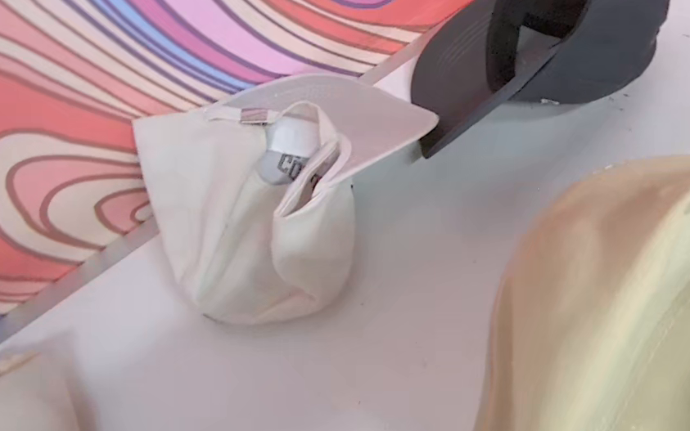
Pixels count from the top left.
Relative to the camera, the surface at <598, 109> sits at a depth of 434 mm.
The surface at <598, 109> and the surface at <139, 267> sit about 385 mm from each other.
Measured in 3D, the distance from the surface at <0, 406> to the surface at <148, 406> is 73 mm.
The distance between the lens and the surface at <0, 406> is 406 mm.
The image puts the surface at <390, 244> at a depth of 430 mm.
